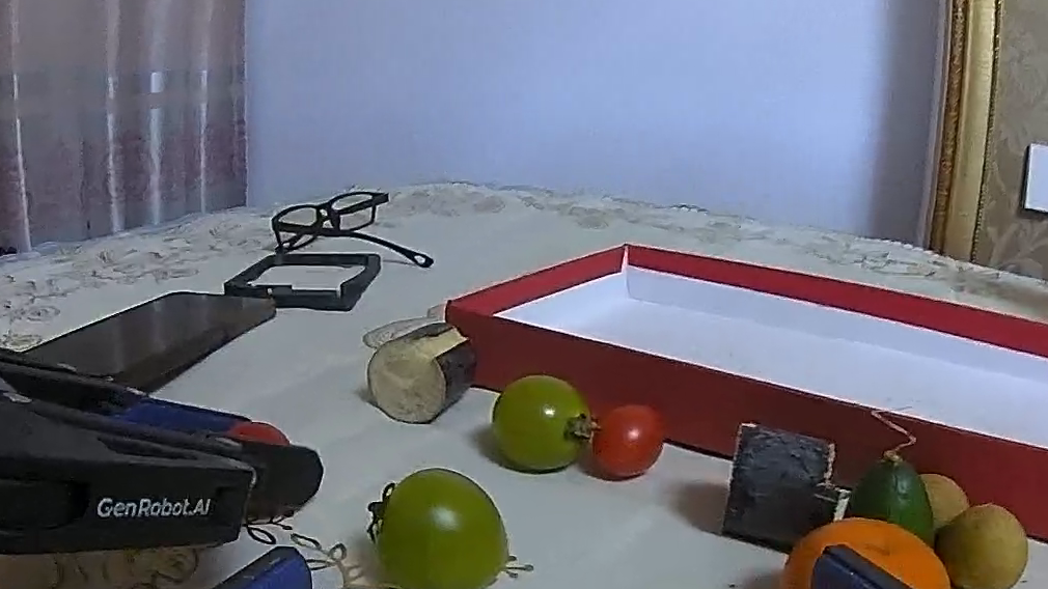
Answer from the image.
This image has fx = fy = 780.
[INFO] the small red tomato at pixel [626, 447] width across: 1.0in
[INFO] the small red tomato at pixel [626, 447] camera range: 10.5in
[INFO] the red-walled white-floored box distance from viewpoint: 13.7in
